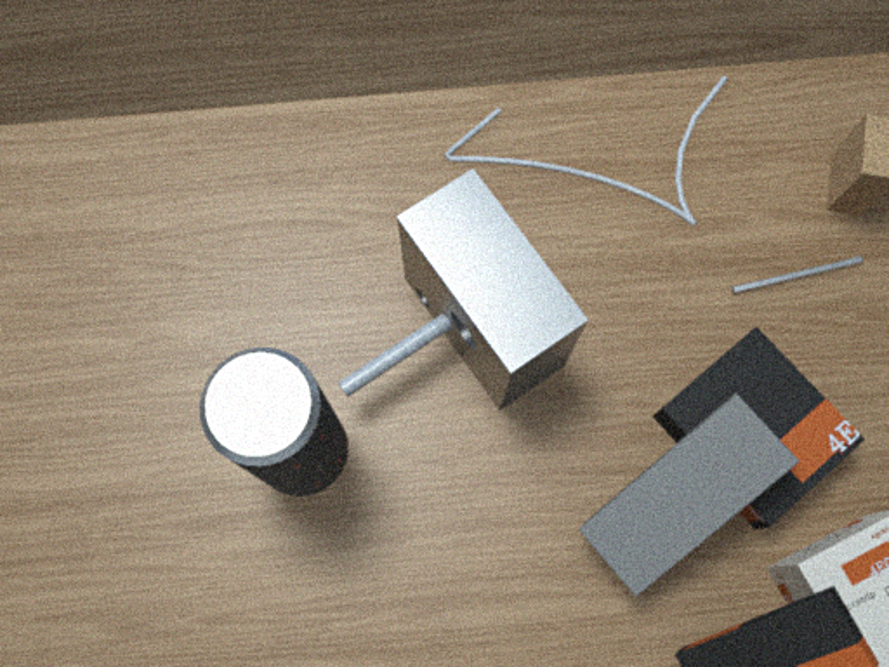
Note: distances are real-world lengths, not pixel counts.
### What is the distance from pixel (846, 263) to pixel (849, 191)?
Roughly 43 millimeters

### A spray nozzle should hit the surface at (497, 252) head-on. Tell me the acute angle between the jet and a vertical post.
Roughly 0 deg

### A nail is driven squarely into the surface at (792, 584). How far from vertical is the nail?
Roughly 90 deg

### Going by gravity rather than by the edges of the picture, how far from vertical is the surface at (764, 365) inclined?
Roughly 90 deg

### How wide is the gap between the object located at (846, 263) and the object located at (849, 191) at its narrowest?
Roughly 27 millimeters

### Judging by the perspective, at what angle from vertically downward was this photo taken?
Roughly 16 deg

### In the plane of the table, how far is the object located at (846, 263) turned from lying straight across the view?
Roughly 14 deg

